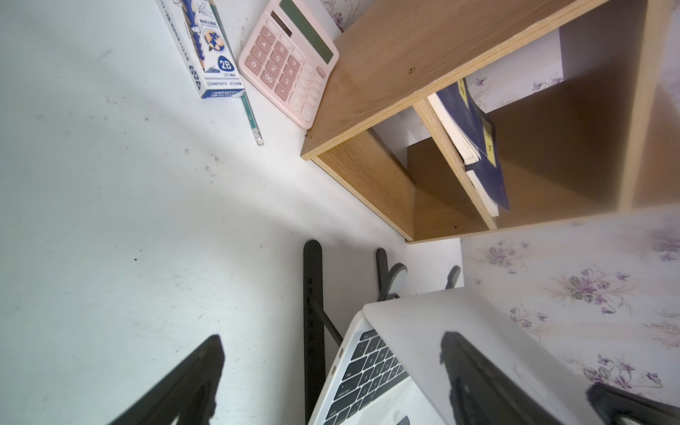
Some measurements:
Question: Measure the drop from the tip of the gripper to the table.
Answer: about 17.2 cm

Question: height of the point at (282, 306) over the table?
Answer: about 0.0 cm

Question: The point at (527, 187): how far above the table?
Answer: about 22.6 cm

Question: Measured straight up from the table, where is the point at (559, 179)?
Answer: about 26.7 cm

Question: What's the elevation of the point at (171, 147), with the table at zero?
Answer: about 0.0 cm

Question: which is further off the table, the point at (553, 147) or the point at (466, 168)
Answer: the point at (553, 147)

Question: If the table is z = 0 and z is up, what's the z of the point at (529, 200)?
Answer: about 22.6 cm

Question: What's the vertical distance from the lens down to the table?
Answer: about 24.4 cm

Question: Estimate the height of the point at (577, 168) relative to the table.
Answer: about 29.1 cm

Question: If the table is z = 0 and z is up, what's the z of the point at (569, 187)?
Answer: about 27.6 cm

